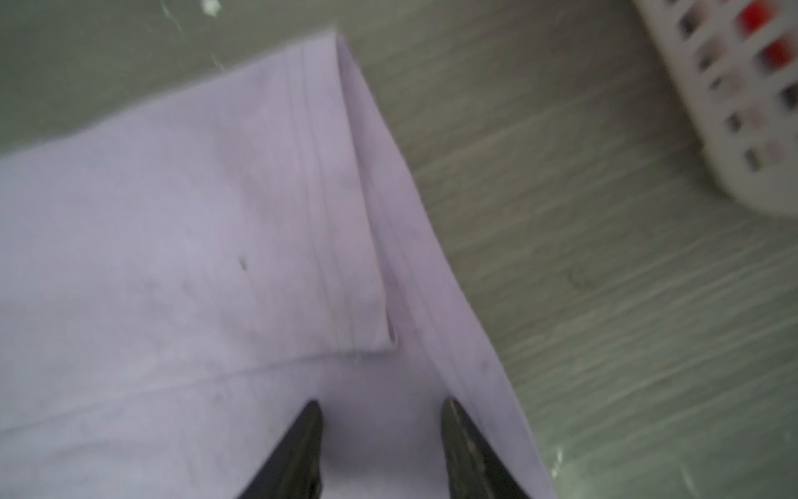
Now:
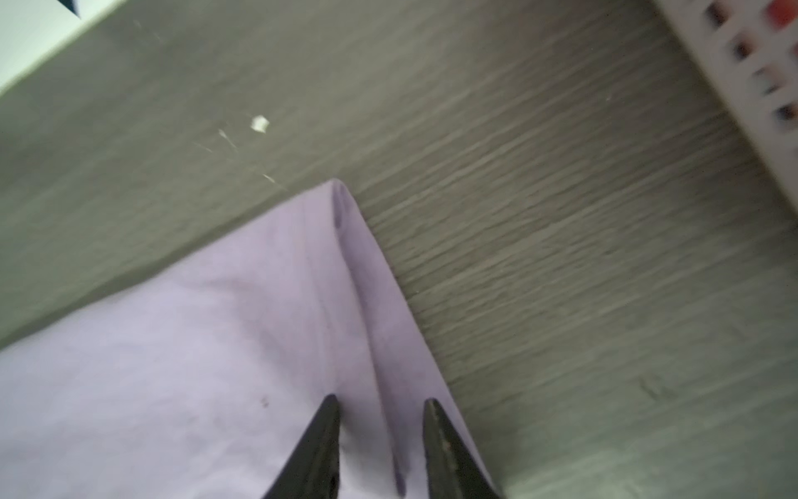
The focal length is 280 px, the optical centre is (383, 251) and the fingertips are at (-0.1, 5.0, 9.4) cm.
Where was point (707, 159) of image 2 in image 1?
[633, 81]
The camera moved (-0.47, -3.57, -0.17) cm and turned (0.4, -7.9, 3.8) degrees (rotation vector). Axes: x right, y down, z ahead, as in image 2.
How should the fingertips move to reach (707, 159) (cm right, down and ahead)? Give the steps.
Same point in image 1: (633, 81)
Lens distortion: small
With the camera's turn undone = (633, 81) rotated by (-0.4, 7.9, -3.8) degrees = (697, 39)
Parallax in y = 39 - 159 = -120 px
Pixels from centre = 39 - 251 = -212 px
Depth = (focal length * move down - pixels from centre * move ahead) / parallax = (280 * (-3.57) - (-212) * (-0.17)) / (-120) = (-999.6 - 36.04) / (-120) = -1035.64 / (-120) = 8.6 cm
Right of the camera ≈ 10.0 cm
Down from the camera ≈ -2.7 cm
From the fingertips = (right, down, depth) - fingertips = (10.0, -2.7, 8.6) - (-0.1, 5.0, 9.4) = (10.1, -7.7, -0.8) cm
Would the fingertips close on that exact spot? no
